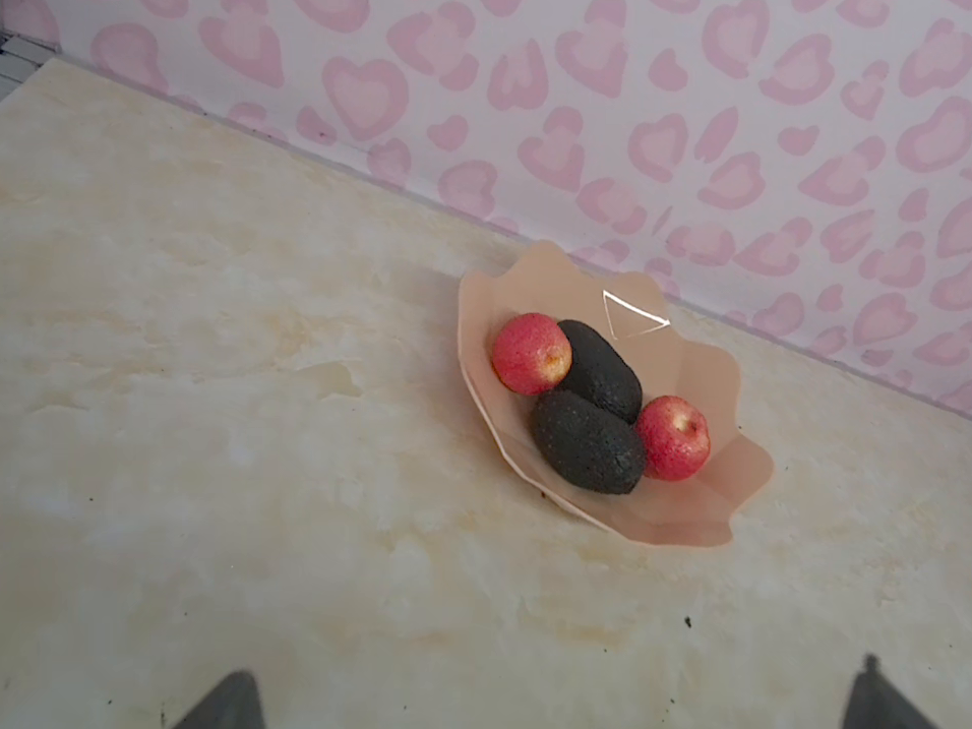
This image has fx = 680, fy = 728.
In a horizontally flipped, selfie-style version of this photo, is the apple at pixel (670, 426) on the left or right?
left
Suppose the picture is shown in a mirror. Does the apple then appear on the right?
no
